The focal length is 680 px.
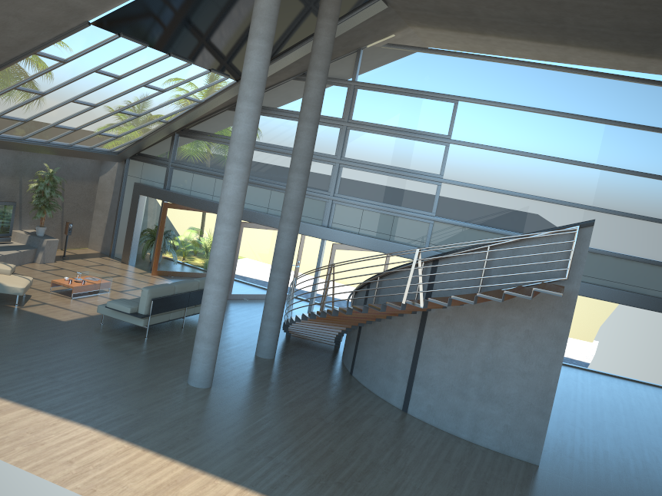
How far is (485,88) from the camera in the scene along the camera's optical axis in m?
15.1

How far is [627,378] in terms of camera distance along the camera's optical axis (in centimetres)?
1667

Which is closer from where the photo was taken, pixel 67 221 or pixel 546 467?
pixel 546 467

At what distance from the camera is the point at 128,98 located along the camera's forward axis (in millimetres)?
14666

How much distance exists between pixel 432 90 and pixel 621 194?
4641 millimetres

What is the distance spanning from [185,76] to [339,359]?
22.1 ft

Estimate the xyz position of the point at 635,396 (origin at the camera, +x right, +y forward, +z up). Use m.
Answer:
(6.66, 15.20, -3.25)

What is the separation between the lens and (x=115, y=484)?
715 cm

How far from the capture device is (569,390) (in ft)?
47.9

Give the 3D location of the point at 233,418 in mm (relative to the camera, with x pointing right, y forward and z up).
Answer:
(-1360, 9522, -2368)

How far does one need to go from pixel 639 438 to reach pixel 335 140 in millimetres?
8870

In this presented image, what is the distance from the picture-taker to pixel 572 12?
11968 mm

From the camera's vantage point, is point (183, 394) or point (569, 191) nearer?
point (183, 394)

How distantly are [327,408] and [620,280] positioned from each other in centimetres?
774

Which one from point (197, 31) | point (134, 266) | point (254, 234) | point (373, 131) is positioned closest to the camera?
point (197, 31)

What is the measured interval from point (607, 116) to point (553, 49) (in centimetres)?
189

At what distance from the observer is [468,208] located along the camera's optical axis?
50.3 feet

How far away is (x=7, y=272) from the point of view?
13228mm

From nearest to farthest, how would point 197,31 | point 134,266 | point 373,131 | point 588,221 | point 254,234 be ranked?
point 588,221
point 197,31
point 373,131
point 254,234
point 134,266

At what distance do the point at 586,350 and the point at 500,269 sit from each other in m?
10.3

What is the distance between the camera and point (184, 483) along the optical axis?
24.5ft

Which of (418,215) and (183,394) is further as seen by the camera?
(418,215)

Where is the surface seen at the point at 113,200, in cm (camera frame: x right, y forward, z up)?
(-629, 1951, 137)
